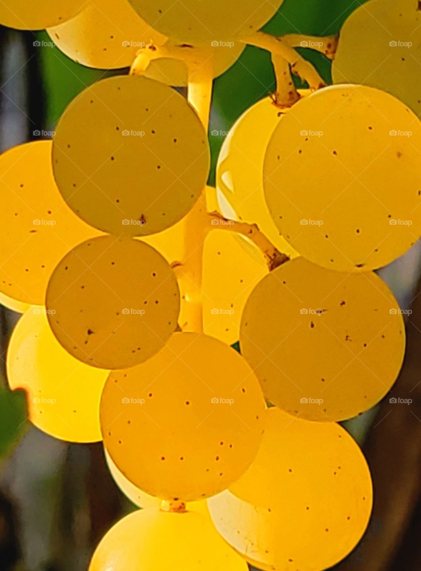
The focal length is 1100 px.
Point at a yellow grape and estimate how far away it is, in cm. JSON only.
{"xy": [183, 418], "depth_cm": 10.5}
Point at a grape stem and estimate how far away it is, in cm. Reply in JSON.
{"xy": [288, 55], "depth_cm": 10.9}
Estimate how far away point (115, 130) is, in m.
0.101
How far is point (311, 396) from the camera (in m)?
0.108
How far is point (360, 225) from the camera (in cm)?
10.0
